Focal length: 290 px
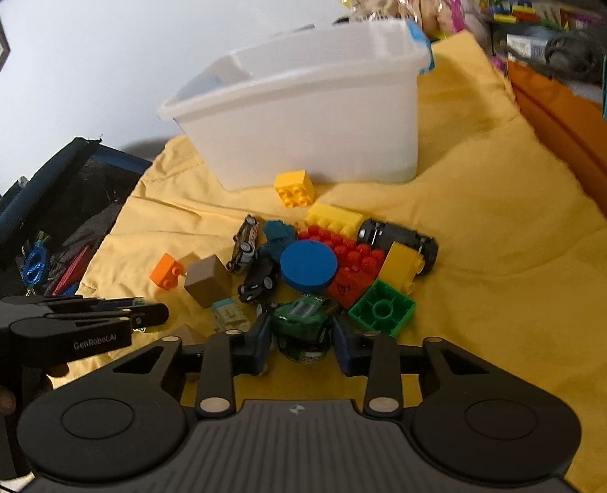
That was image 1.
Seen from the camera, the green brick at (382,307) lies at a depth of 175 millimeters.
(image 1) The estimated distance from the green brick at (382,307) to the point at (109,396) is 158 millimeters.
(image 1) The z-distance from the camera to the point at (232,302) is 210 millimeters.
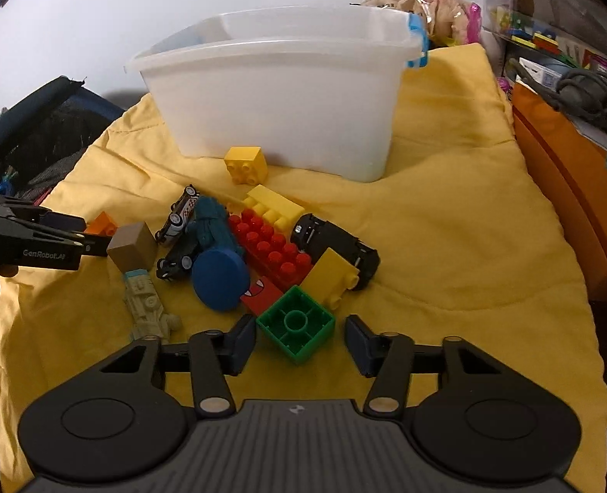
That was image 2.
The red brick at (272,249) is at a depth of 189 millimeters.
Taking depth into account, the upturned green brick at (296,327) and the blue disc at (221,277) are 54 millimeters apart.
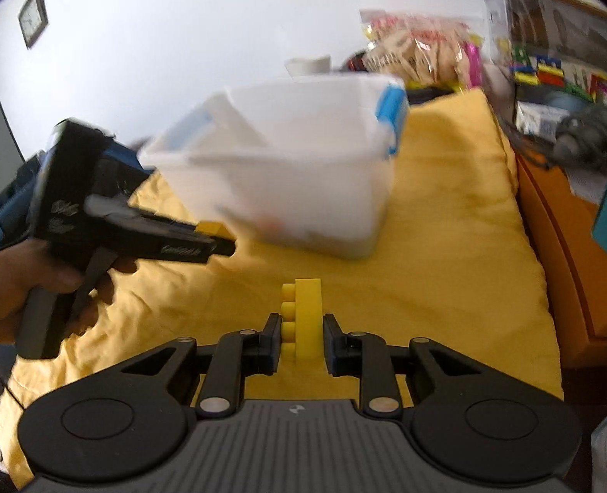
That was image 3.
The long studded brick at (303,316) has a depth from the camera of 129 millimeters.
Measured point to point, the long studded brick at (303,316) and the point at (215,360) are 60 millimeters apart.
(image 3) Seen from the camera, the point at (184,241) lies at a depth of 177 millimeters.
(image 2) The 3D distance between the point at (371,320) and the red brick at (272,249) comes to 78 millimeters.
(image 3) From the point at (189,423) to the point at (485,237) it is 315 millimeters.
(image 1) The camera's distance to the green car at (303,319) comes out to 130 millimeters.
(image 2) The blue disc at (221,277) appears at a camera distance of 168 millimeters.
